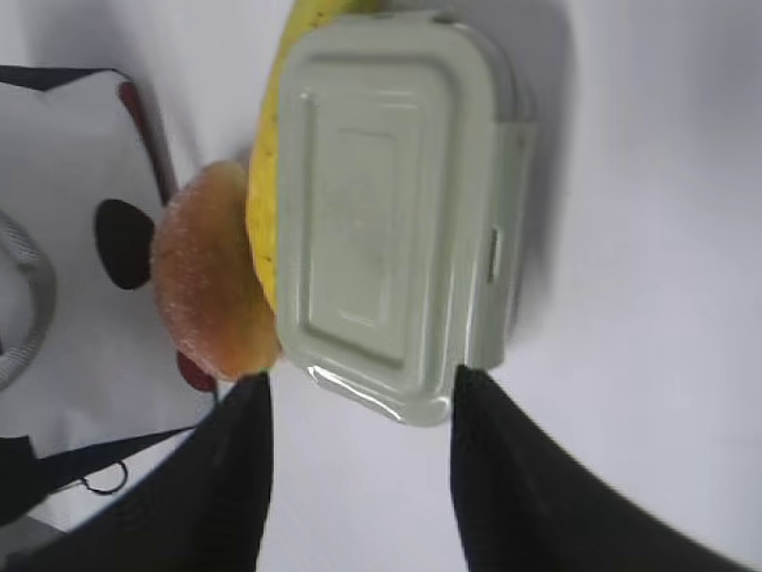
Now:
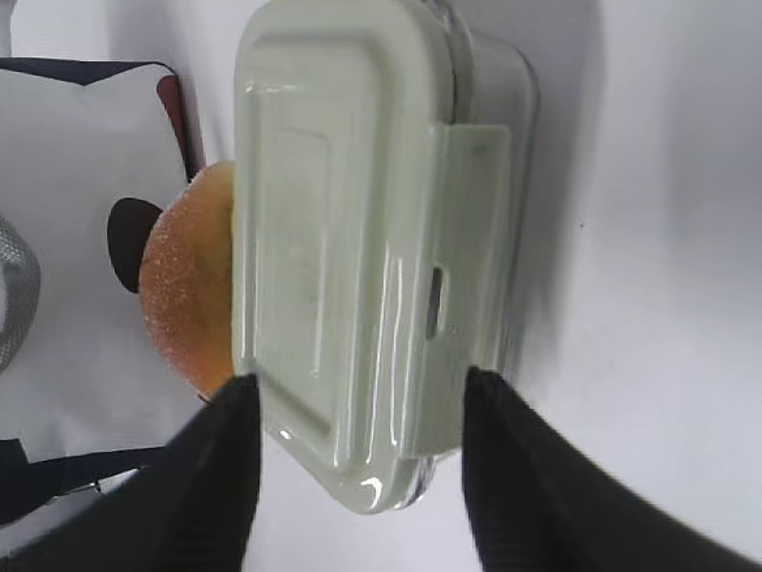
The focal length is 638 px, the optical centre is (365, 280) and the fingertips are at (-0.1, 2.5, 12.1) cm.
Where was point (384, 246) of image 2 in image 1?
[454, 215]
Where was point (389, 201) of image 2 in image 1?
[458, 182]
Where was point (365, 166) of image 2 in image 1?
[438, 156]
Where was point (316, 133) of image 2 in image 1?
[380, 133]
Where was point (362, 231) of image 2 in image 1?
[435, 205]
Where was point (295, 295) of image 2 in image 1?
[359, 261]
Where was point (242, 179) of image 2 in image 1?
[294, 172]
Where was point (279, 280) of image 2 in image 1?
[341, 252]
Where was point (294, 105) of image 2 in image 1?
[356, 110]
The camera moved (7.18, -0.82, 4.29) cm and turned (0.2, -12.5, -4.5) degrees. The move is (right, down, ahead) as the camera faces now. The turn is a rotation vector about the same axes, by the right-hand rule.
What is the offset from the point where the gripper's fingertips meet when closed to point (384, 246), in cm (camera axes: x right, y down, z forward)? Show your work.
Same point in image 1: (454, 215)
Lens distortion: small
Without the rotation = (454, 215) rotated by (-0.2, 12.5, 4.5) degrees = (608, 227)
Disparity in x = 608 - 384 = 224 px
Pixels from centre = 608 - 365 = 243 px
Depth = (focal length * move right - pixels from centre * move ahead) / disparity = (638 * 7.18 - 243 * 4.29) / 224 = (4580.84 - 1042.47) / 224 = 3538.37 / 224 = 15.8 cm
Right of the camera = (x - centre x) * depth / focal length = (384 - 365) * 15.8 / 638 = 0.5 cm
Down from the camera = (y - centre y) * depth / focal length = (246 - 280) * 15.8 / 638 = -0.8 cm
From the fingertips = (right, down, depth) - fingertips = (0.5, -0.8, 15.8) - (-0.1, 2.5, 12.1) = (0.6, -3.3, 3.7) cm
Between the fingers? no
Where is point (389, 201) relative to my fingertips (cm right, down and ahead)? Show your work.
Same point in image 1: (458, 182)
Lens distortion: small
Without the rotation = (458, 182) rotated by (-0.2, 12.5, 4.5) degrees = (615, 192)
Disparity in x = 615 - 389 = 226 px
Pixels from centre = 615 - 365 = 250 px
Depth = (focal length * move right - pixels from centre * move ahead) / disparity = (638 * 7.18 - 250 * 4.29) / 226 = (4580.84 - 1072.5) / 226 = 3508.34 / 226 = 15.5 cm
Right of the camera = (x - centre x) * depth / focal length = (389 - 365) * 15.5 / 638 = 0.6 cm
Down from the camera = (y - centre y) * depth / focal length = (201 - 280) * 15.5 / 638 = -1.9 cm
From the fingertips = (right, down, depth) - fingertips = (0.6, -1.9, 15.5) - (-0.1, 2.5, 12.1) = (0.7, -4.4, 3.4) cm
Between the fingers? no
